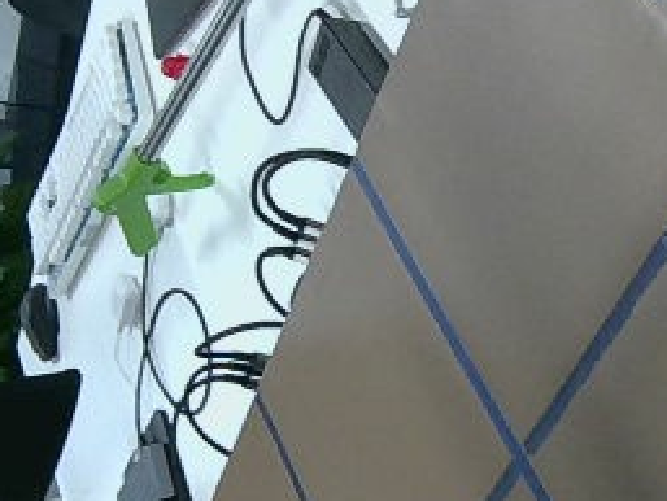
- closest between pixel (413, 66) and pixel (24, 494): Pixel (413, 66)
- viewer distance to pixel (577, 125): 58.4 cm
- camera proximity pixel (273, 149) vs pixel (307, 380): Pixel (307, 380)
